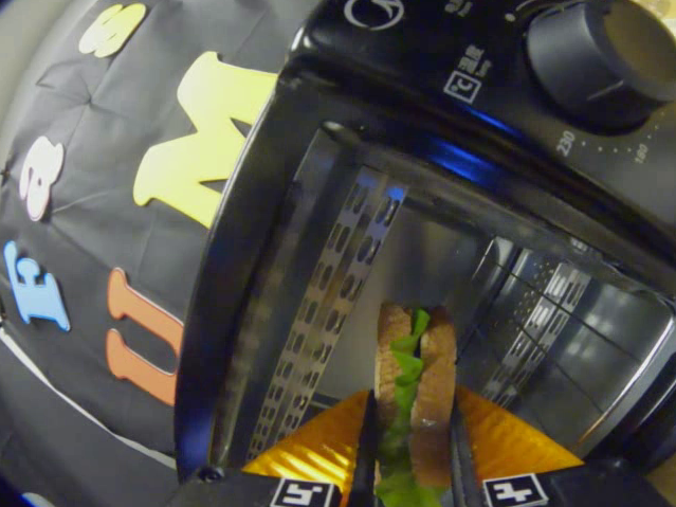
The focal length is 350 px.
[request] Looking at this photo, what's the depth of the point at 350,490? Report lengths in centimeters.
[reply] 6.7 centimeters
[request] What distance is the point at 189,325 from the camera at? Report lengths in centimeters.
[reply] 9.9 centimeters
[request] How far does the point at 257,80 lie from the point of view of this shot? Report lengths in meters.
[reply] 0.528 meters
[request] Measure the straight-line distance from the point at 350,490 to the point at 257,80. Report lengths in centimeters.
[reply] 63.8 centimeters
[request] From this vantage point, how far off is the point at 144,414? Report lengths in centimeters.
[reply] 59.2 centimeters
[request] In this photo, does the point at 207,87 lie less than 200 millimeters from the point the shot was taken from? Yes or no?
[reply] no
